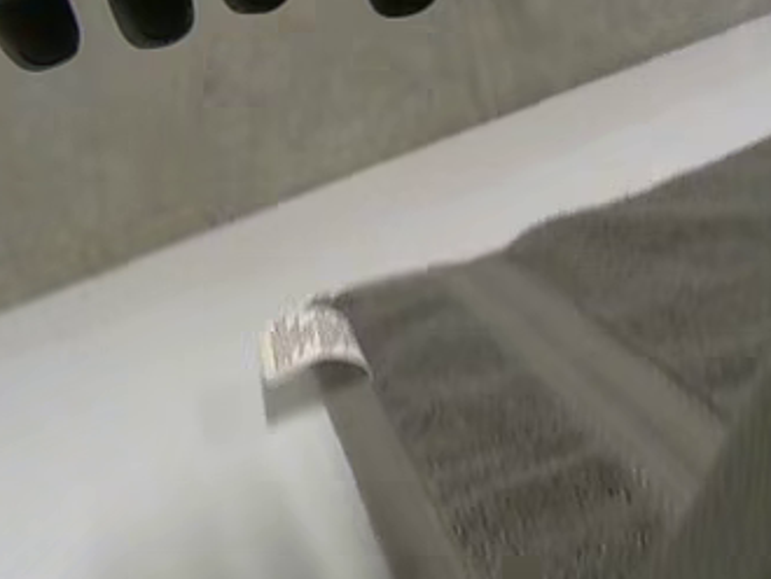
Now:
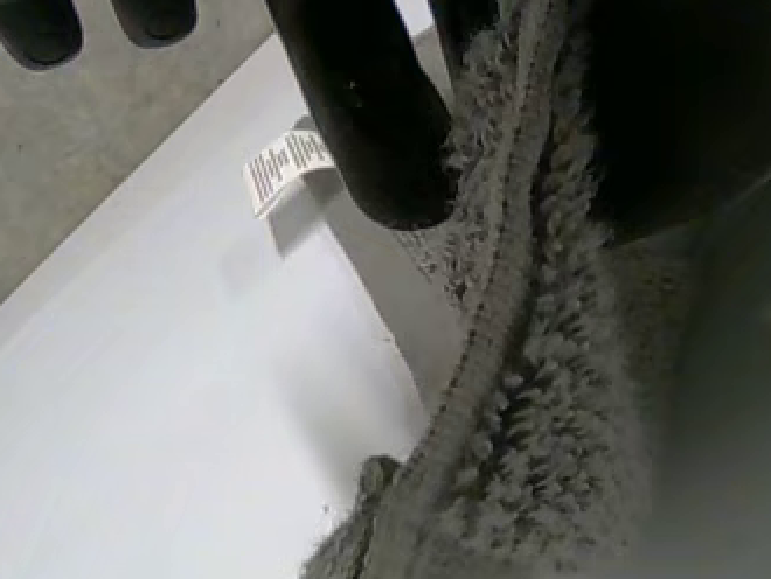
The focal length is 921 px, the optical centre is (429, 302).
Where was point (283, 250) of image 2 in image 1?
[272, 418]
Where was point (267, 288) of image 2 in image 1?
[236, 447]
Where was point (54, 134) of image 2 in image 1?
[54, 206]
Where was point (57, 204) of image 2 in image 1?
[25, 270]
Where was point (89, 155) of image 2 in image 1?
[78, 237]
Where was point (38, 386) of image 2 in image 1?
out of view
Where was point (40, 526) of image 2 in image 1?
out of view
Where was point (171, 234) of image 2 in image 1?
[140, 349]
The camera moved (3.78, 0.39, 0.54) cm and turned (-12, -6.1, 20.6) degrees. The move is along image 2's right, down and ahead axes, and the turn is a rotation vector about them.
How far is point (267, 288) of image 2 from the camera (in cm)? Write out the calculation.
Same point in image 1: (236, 447)
Lens distortion: small
Corrected for the turn = (236, 447) rotated by (12, 6.1, -20.6) degrees = (364, 296)
Parallax in x = 364 - 267 = 97 px
Pixels from centre = 364 - 429 = -65 px
Depth = (focal length × move right - pixels from centre × move ahead) / parallax = (921 × 3.78 - (-65) × 0.54) / 97 = (3481.38 - (-35.1)) / 97 = 3516.48 / 97 = 36.3 cm
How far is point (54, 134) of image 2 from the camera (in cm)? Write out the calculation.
Same point in image 1: (54, 206)
Lens distortion: small
Corrected for the turn = (54, 206) rotated by (12, 6.1, -20.6) degrees = (110, 138)
Parallax in x = 110 - 54 = 56 px
Pixels from centre = 110 - 429 = -319 px
Depth = (focal length × move right - pixels from centre × move ahead) / parallax = (921 × 3.78 - (-319) × 0.54) / 56 = (3481.38 - (-172.26)) / 56 = 3653.64 / 56 = 65.2 cm
